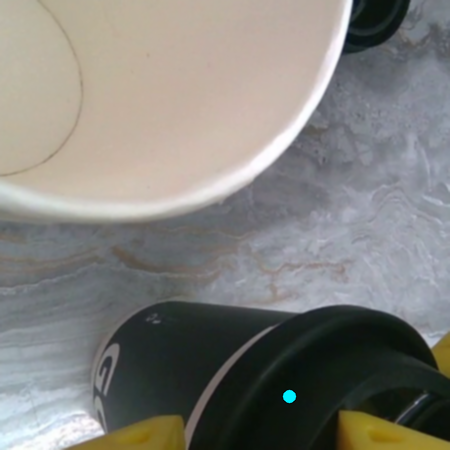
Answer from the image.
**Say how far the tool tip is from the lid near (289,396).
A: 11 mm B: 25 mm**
A: 11 mm

